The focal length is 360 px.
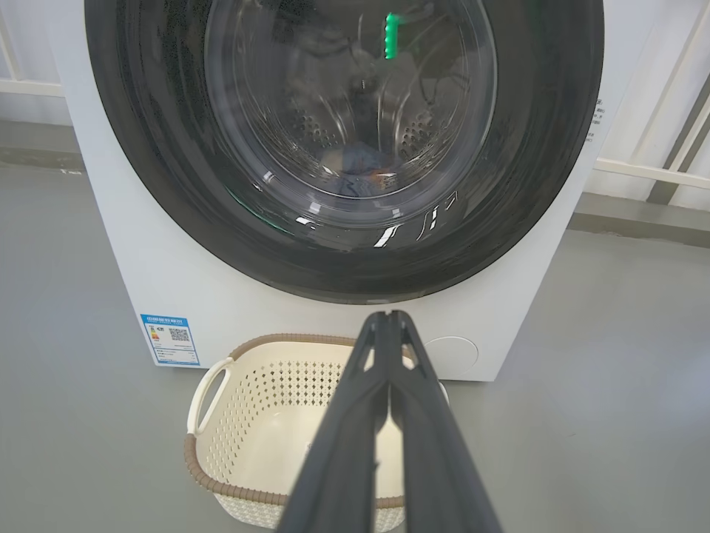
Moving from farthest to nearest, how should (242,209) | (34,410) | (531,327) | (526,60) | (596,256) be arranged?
(596,256)
(531,327)
(34,410)
(242,209)
(526,60)

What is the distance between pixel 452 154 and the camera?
1.253ft

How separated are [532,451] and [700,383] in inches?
17.23

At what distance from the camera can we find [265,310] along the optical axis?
530 millimetres

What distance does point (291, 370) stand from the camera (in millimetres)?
549

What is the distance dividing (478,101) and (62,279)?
85.5 cm

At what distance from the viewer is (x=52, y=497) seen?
1.513 ft

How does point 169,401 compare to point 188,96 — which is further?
point 169,401

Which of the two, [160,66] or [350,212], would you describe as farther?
[350,212]

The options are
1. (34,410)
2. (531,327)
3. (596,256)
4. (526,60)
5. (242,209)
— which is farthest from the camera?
(596,256)

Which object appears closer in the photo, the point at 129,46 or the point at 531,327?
the point at 129,46

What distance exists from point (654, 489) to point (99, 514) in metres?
0.736

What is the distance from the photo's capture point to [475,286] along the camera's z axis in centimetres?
48.4

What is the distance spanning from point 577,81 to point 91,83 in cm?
46.1

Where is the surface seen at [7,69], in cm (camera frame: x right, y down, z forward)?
(-96.3, -54.5, 103.7)

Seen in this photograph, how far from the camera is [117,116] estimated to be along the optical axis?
0.350m

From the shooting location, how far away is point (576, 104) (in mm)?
310

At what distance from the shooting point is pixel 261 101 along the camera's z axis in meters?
0.394

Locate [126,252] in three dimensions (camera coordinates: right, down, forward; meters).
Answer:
(-0.288, -0.018, 0.486)

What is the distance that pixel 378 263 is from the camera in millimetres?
431

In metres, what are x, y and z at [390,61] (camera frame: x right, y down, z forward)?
(0.035, -0.202, 0.347)

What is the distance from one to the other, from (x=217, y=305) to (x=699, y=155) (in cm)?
149.0

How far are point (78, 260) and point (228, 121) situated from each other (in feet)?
2.104
